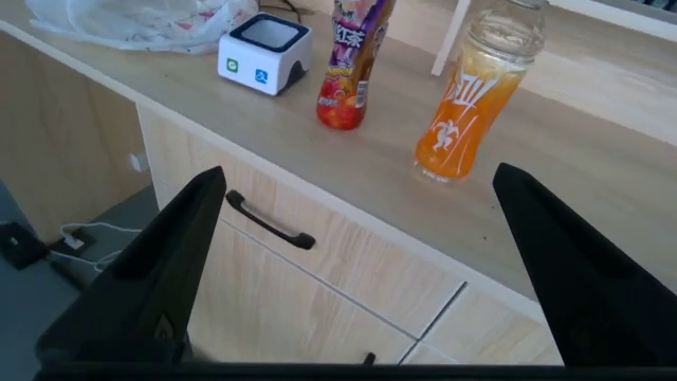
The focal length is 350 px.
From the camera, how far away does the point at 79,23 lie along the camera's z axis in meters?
0.503

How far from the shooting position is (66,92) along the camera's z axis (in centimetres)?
108.9

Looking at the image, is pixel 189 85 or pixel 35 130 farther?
pixel 35 130

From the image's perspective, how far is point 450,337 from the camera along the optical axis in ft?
1.327

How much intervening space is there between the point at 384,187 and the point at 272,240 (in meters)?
0.177

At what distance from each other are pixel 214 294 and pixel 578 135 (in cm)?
73.9

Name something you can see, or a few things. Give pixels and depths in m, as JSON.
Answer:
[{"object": "tea bottle", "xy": [347, 64], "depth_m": 0.390}, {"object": "counter", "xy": [603, 126], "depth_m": 0.608}, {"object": "bag", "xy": [116, 21], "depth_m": 0.563}, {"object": "drawers", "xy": [316, 296], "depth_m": 0.499}, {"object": "orange bottle", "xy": [464, 106], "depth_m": 0.337}, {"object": "scanner", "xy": [264, 53], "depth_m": 0.455}]

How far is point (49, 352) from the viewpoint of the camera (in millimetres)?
58

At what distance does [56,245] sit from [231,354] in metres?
0.935

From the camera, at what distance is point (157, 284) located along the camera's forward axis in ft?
0.233

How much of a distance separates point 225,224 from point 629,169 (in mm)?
609

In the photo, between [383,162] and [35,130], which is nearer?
[383,162]

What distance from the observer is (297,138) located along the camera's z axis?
0.428m

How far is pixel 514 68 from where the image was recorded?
302 mm

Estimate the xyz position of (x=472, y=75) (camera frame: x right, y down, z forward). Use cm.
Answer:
(12.4, -10.6, 31.9)

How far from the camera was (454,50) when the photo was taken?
0.640 metres

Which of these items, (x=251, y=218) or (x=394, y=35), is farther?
(x=394, y=35)

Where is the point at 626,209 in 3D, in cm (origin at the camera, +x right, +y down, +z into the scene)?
(37.2, 2.3, 44.6)
